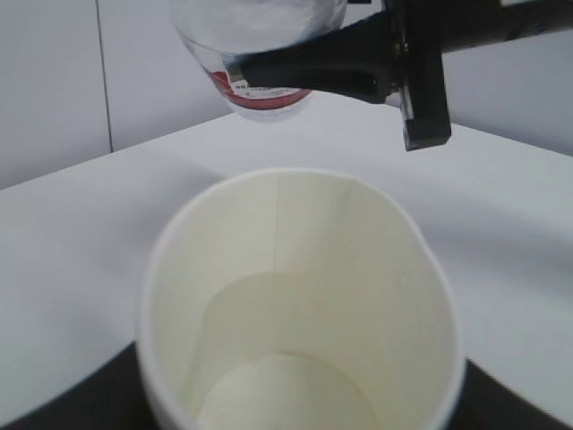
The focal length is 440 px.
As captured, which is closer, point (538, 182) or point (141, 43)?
point (141, 43)

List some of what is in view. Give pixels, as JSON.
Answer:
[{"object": "water", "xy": [286, 394]}]

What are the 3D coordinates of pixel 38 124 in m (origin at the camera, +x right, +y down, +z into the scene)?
(-0.200, -0.061, 0.357)

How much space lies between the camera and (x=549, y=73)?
21.54 inches

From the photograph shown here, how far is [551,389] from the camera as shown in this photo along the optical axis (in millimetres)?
227

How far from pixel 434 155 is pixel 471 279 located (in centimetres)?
23.4

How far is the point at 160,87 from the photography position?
0.454 meters

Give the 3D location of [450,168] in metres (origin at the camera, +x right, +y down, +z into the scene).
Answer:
(0.176, -0.034, 0.474)

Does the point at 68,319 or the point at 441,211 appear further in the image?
the point at 441,211

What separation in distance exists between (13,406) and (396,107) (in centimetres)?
60.3

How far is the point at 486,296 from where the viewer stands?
28.8 cm

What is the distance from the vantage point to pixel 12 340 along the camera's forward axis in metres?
0.217

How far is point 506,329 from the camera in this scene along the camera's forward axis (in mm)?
263

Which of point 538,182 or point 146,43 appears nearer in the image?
point 146,43

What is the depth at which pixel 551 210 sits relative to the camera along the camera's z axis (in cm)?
41.3

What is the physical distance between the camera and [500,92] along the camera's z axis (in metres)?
0.592

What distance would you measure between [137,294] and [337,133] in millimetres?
343

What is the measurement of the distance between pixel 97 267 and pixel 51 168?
15.6cm
